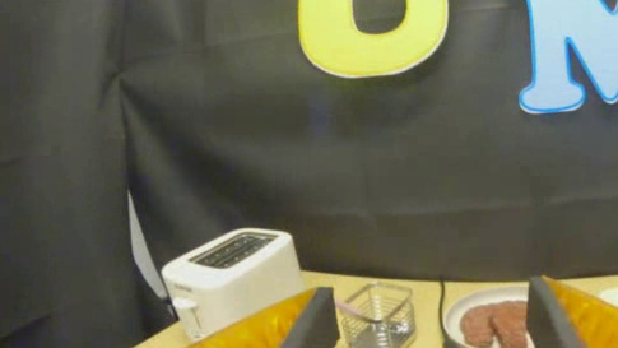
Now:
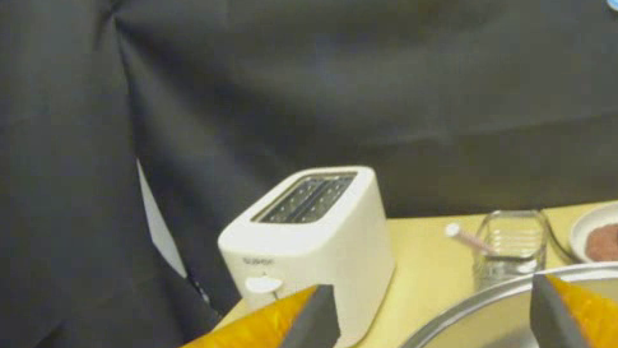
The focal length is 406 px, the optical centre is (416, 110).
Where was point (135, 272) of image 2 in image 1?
[117, 287]
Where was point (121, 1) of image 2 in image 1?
[125, 65]
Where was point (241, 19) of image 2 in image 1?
[214, 97]
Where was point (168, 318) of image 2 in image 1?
[139, 328]
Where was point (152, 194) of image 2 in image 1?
[139, 226]
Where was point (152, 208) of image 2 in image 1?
[138, 237]
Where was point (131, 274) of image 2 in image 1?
[112, 287]
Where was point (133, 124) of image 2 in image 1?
[127, 169]
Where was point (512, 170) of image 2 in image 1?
[422, 245]
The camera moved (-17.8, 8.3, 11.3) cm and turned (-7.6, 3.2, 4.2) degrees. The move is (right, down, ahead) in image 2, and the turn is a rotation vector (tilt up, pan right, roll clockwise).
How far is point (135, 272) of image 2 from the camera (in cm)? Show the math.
In image 1: (117, 287)
Lens distortion: too large to triangulate
Depth ≈ 57.5 cm
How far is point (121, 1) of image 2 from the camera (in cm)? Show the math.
In image 1: (125, 65)
Lens distortion: too large to triangulate
Depth ≈ 66.1 cm
